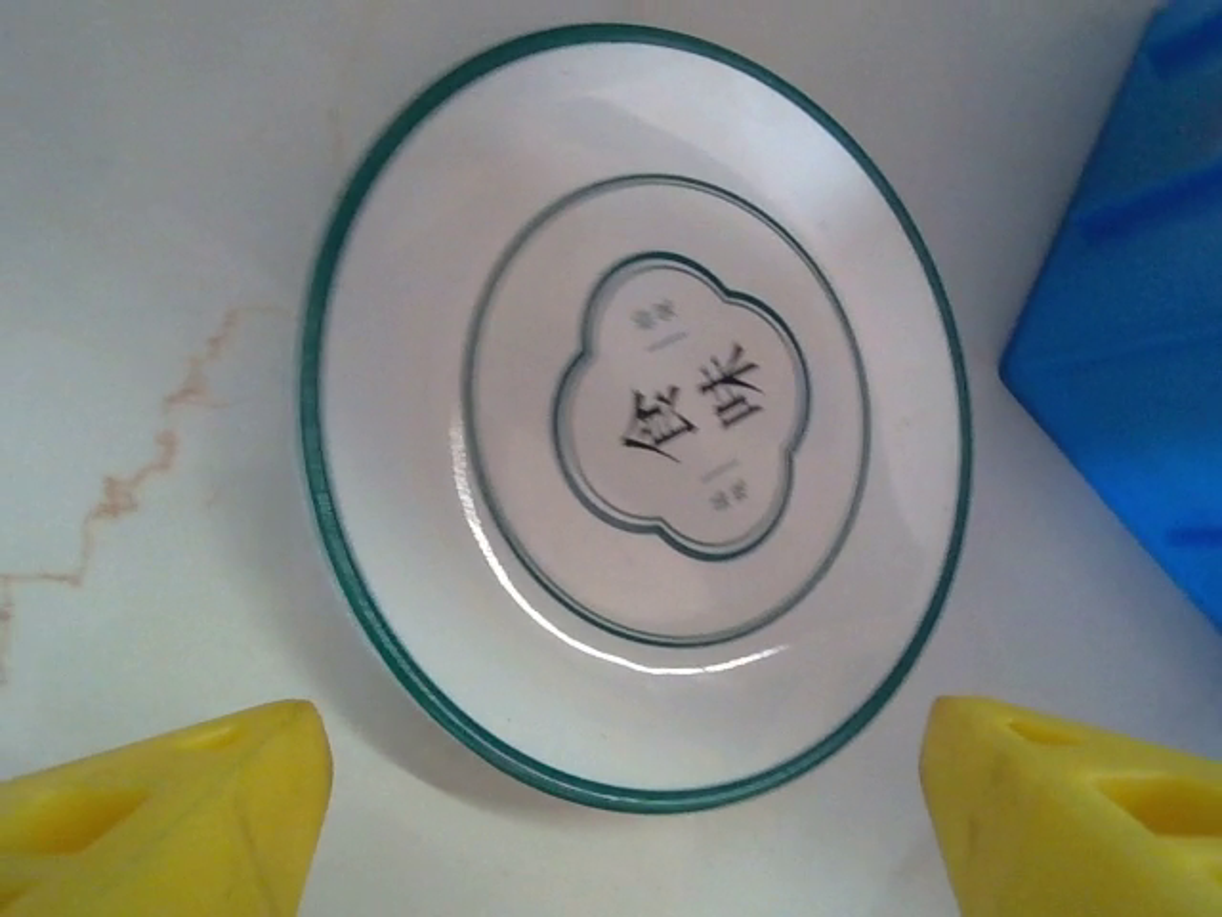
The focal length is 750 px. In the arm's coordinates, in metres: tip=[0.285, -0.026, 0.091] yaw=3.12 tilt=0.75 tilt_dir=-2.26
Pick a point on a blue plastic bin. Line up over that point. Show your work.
Blue plastic bin: at (1114, 358)
Spot straight below the gripper: (466, 669)
Error right in the image ≈ 0.180 m
Error up in the image ≈ 0.076 m
Image right, in the arm's axes = (cos(yaw), sin(yaw)) = (cos(3.12), sin(3.12)) = (-1.000, 0.022)
Image up, in the arm's axes = (-sin(yaw), cos(yaw)) = (-0.022, -1.000)
Move = error right · image right + error up · image up = 0.180 · (-1.000, 0.022) + 0.076 · (-0.022, -1.000) = (-0.182, -0.072) m
Goal = tip + move = (0.285, -0.026) + (-0.182, -0.072) = (0.103, -0.098) m
Length of the move = √((-0.182)² + (-0.072)²) = 0.196 m
Lined up to begin with (within 0.02 m)? 0.196 ≥ 0.02, so no
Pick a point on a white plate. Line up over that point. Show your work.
White plate: at (634, 392)
Spot straight below the gripper: (466, 669)
Error right in the image ≈ 0.043 m
Error up in the image ≈ 0.060 m
Image right, in the arm's axes = (cos(yaw), sin(yaw)) = (cos(3.12), sin(3.12)) = (-1.000, 0.022)
Image up, in the arm's axes = (-sin(yaw), cos(yaw)) = (-0.022, -1.000)
Move = error right · image right + error up · image up = 0.043 · (-1.000, 0.022) + 0.060 · (-0.022, -1.000) = (-0.044, -0.059) m
Goal = tip + move = (0.285, -0.026) + (-0.044, -0.059) = (0.241, -0.085) m
Length of the move = √((-0.044)² + (-0.059)²) = 0.074 m
Lined up to begin with (within 0.02 m)? 0.074 ≥ 0.02, so no
